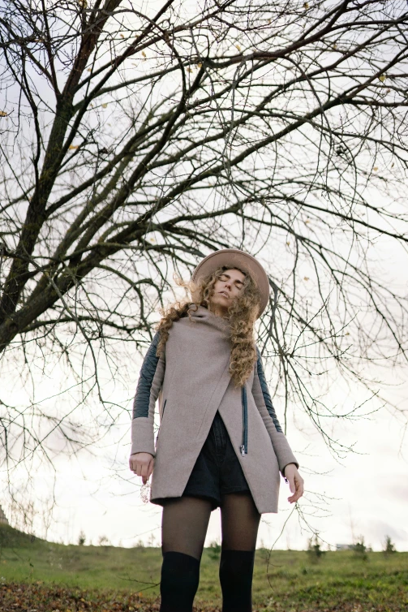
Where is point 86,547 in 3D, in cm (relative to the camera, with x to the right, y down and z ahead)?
(-162, 332, 851)

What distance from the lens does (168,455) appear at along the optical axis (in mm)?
2059

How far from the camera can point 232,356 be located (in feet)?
7.55

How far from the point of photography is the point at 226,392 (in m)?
2.25

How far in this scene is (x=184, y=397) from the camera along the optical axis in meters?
2.16

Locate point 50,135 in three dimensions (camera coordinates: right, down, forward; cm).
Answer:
(-135, -150, 547)

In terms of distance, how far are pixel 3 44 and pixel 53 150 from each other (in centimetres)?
183

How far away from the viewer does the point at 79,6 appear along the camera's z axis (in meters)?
3.43

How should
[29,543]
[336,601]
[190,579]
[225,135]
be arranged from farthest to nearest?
[29,543], [336,601], [225,135], [190,579]

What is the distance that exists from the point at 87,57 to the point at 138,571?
6.08 meters

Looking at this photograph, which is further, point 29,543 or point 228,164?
point 29,543

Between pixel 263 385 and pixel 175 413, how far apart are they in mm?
474

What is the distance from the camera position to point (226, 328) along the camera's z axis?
7.80 feet

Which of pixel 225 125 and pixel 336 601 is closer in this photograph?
pixel 225 125

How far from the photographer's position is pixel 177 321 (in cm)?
240

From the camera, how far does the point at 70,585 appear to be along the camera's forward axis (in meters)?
6.95

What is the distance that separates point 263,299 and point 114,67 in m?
2.14

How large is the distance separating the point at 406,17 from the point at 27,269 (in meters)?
3.27

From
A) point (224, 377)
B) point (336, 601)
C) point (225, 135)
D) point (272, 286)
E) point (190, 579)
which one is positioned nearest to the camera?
point (190, 579)

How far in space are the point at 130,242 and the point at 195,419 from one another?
3.74m

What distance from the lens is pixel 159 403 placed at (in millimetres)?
2339

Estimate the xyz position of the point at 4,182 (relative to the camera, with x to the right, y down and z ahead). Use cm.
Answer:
(-144, -89, 446)

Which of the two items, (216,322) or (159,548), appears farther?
(159,548)
